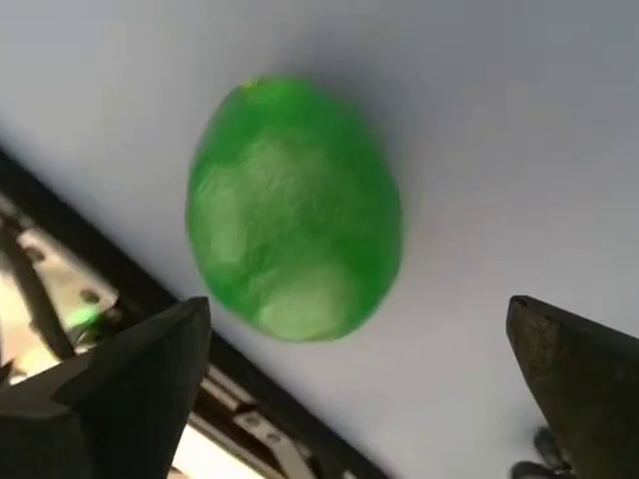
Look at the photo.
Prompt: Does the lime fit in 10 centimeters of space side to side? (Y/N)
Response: Y.

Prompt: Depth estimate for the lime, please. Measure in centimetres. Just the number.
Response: 11.1

